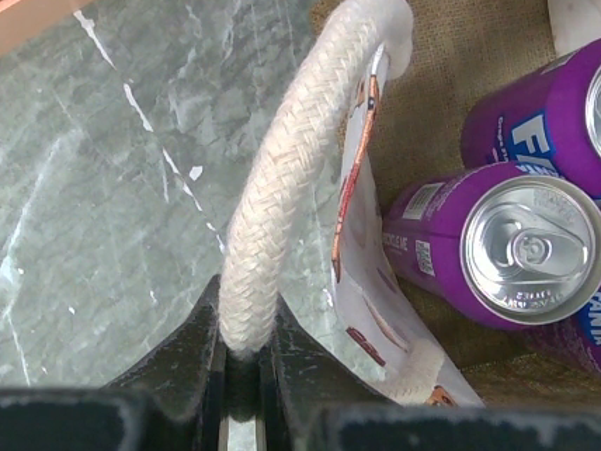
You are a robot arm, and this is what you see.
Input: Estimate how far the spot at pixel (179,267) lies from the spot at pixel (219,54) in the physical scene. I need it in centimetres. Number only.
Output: 12.2
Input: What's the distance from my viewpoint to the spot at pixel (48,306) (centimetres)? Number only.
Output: 30.1
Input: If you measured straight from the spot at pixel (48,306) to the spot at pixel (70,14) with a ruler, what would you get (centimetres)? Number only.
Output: 16.6
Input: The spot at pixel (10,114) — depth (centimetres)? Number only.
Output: 29.5
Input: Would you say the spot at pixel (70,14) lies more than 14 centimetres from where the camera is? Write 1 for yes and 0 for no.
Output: 1
